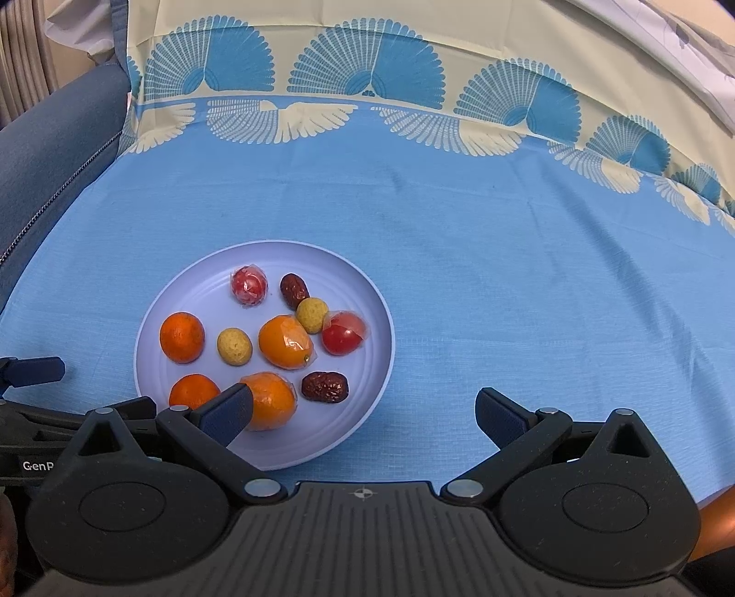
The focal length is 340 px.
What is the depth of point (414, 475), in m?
0.20
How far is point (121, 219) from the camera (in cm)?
34.4
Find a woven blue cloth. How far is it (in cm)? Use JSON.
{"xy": [524, 278], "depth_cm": 31.9}
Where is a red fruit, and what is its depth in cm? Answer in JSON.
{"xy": [343, 332], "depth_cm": 24.1}
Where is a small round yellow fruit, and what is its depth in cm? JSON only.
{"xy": [233, 343], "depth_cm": 23.0}
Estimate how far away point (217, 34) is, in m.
0.42
